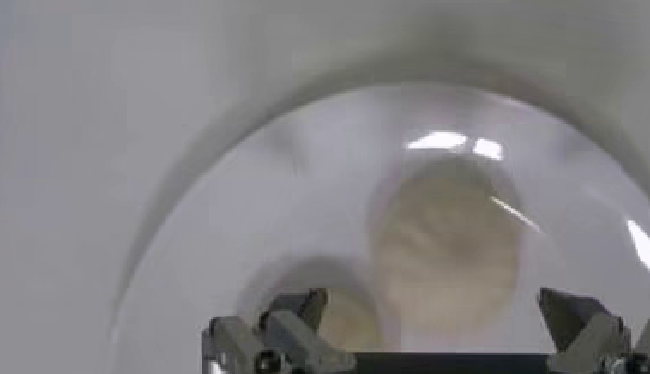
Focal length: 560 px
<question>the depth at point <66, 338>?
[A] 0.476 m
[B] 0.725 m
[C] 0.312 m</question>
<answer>[C] 0.312 m</answer>
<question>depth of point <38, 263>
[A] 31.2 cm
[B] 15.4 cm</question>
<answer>[A] 31.2 cm</answer>
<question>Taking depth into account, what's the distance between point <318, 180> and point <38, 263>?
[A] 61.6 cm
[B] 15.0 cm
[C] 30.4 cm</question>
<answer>[B] 15.0 cm</answer>
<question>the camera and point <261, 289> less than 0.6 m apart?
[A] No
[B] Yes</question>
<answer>[B] Yes</answer>
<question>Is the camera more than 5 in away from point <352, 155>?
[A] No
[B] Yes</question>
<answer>[B] Yes</answer>
